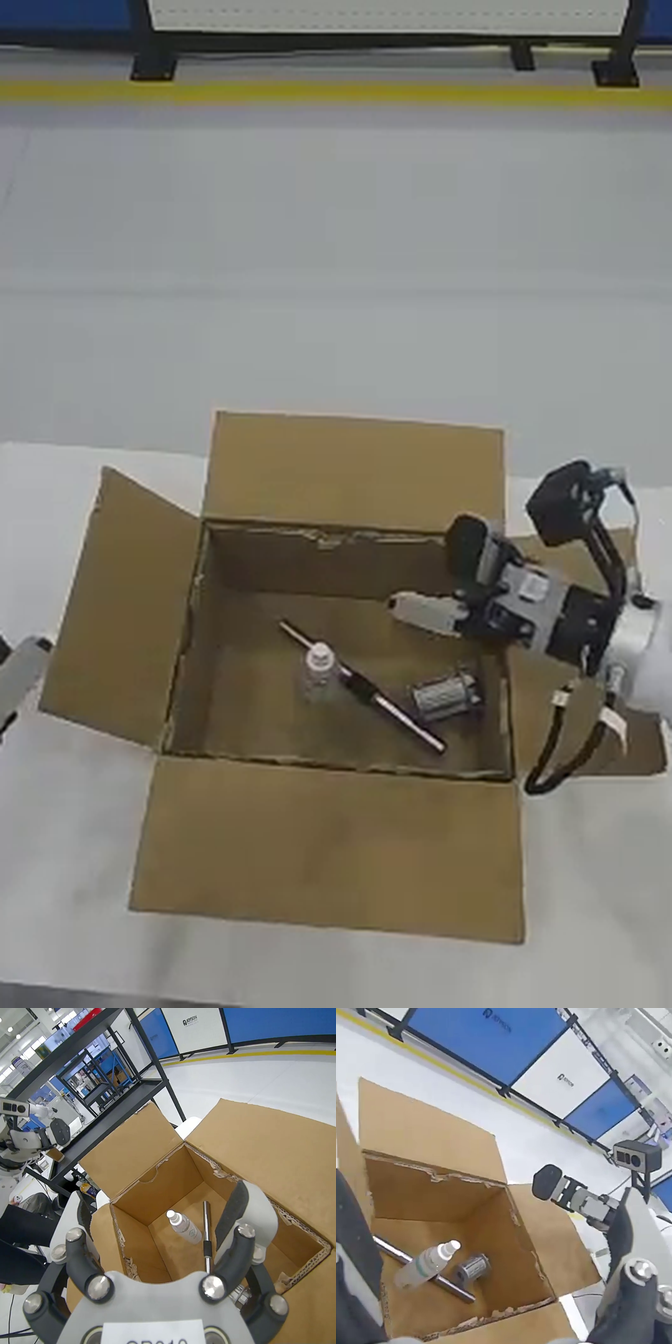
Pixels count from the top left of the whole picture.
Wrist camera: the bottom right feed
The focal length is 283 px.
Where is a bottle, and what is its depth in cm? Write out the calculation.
Pixel: (426, 1265)
Endpoints: (419, 1253), (437, 1276)
Size in the image = sqrt((437 - 419)^2 + (1276 - 1253)^2) = 29 px
True size ≈ 4.5 cm
Distance from the camera = focal length * true size / size in the image = 283 * 4.5 / 29 = 43.9 cm
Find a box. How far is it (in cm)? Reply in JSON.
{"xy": [432, 1129], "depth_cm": 47.7}
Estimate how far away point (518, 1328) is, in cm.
36.4
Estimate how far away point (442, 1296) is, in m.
0.503
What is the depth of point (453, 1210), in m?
0.578
